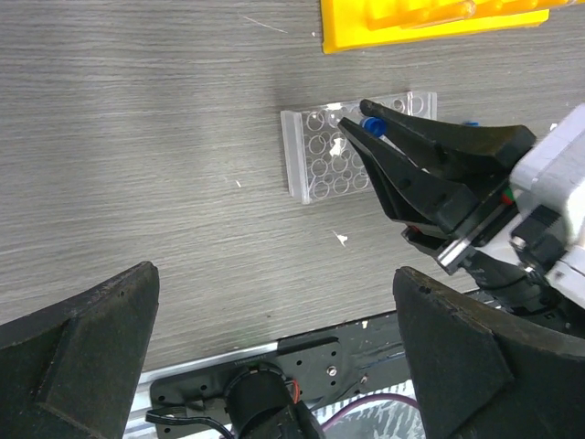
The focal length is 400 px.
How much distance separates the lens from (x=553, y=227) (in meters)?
0.14

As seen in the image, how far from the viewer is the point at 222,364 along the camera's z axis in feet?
1.29

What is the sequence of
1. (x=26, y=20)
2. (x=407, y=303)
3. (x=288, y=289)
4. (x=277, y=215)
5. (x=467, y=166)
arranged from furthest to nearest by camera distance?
(x=288, y=289) > (x=277, y=215) > (x=26, y=20) > (x=467, y=166) > (x=407, y=303)

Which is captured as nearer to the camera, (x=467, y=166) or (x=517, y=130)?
(x=517, y=130)

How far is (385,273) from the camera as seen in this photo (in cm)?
43.2

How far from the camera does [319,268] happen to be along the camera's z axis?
0.40 meters

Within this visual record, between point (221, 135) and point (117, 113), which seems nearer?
point (117, 113)

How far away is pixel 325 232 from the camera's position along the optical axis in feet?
1.27

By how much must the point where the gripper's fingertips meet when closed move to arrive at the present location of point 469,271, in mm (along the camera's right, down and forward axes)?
(111, 12, 87)

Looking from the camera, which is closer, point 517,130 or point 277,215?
point 517,130

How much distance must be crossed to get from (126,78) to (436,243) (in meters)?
0.24

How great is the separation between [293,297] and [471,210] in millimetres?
239

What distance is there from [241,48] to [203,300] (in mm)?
221

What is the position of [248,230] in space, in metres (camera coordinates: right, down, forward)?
(-0.040, 0.010, 0.359)

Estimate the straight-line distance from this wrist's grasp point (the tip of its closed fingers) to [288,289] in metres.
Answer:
0.25

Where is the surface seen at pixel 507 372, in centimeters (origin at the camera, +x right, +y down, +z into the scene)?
(4.1, 2.9, 7.5)

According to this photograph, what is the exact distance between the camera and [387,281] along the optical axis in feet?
1.43

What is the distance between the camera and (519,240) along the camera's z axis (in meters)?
0.14

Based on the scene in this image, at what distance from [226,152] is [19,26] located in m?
0.16

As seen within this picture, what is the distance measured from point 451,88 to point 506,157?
0.23 m

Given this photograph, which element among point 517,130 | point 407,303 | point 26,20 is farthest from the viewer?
point 26,20

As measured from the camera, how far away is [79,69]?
0.902 ft

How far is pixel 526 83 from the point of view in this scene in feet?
1.38

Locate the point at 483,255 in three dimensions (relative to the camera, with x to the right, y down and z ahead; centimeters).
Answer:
(10.5, 2.0, 21.9)

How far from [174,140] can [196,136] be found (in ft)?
0.06

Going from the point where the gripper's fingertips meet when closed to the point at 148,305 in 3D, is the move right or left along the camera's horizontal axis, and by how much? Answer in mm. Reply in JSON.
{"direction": "left", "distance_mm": 44}

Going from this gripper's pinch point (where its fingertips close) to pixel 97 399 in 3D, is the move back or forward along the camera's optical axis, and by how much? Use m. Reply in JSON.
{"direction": "back", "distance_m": 0.051}
